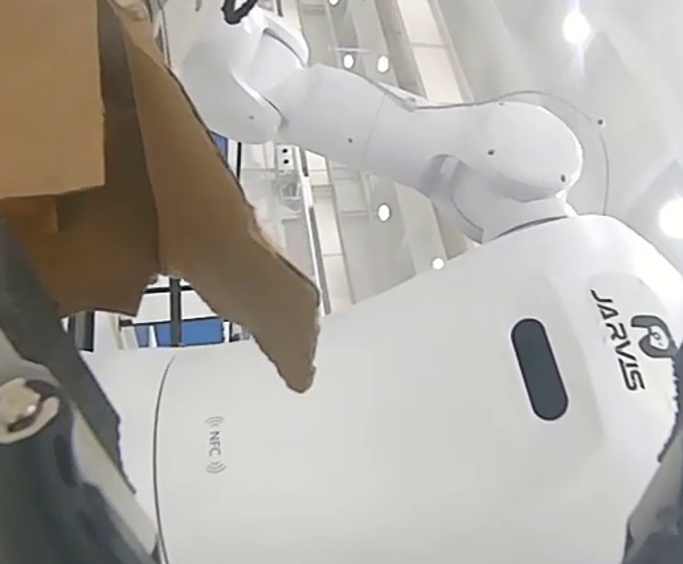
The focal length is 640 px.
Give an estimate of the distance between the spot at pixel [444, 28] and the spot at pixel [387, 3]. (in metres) about 0.744 m
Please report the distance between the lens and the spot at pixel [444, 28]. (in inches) about 238.4 in
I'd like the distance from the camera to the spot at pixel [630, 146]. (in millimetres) about 4779 mm
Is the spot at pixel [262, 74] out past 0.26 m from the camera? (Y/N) Y
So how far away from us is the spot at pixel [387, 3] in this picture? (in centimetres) about 638.0 cm
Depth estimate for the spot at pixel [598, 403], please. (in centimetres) about 38.6 cm
